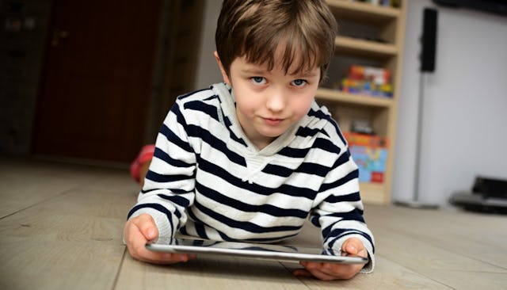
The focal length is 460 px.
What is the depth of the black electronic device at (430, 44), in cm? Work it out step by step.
Edges: (430, 8), (427, 72)
Actual size ≈ 35.5 cm
Size in pixels = √((430 - 427)² + (72 - 8)²) = 64 px
Depth = focal length × actual size / size in pixels = 460 × 35.5 / 64 = 255.2 cm
